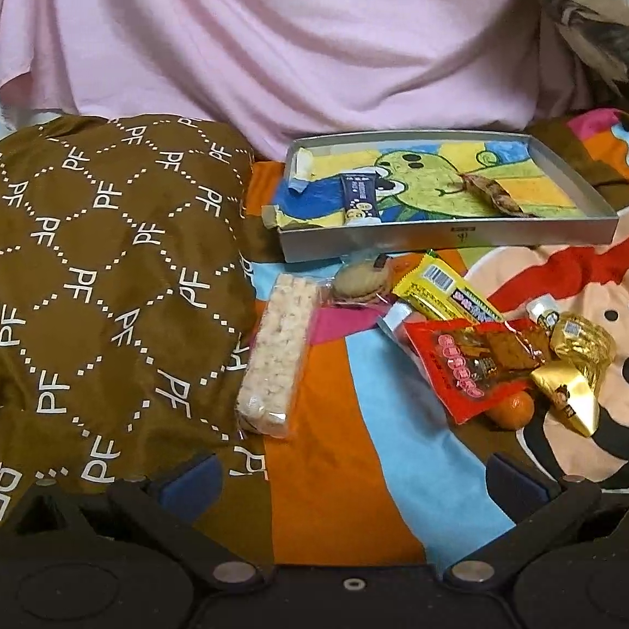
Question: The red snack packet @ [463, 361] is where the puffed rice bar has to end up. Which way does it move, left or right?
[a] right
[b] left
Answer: a

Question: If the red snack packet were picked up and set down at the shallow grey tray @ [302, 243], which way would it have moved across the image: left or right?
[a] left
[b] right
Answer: a

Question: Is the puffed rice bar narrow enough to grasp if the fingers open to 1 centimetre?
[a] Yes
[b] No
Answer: b

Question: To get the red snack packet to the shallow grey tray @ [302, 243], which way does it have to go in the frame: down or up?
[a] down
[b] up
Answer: b

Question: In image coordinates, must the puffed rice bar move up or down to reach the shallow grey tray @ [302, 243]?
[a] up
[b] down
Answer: a

